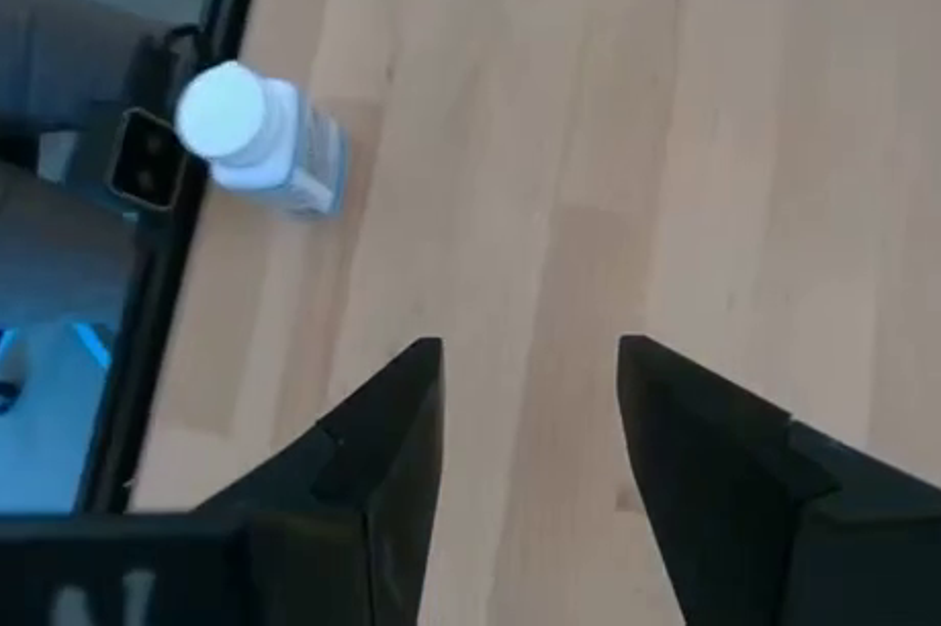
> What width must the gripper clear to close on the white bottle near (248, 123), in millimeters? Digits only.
51
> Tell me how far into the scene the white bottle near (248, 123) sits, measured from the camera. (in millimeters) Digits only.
264
